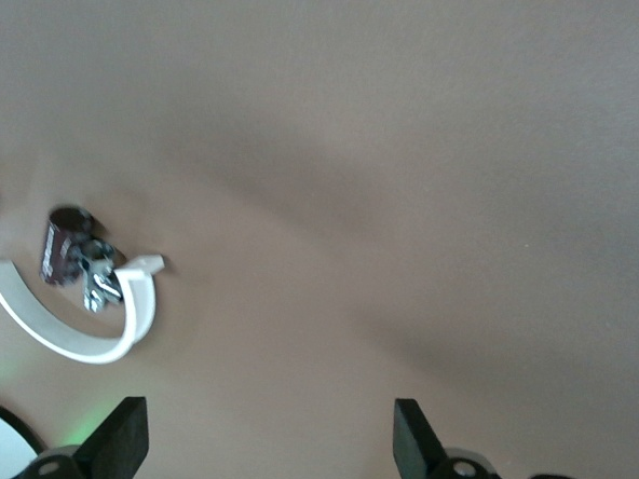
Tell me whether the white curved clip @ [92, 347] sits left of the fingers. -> yep
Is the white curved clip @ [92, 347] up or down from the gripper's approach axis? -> down
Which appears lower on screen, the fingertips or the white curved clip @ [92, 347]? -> the fingertips
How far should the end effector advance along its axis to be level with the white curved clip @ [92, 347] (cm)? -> 20.4
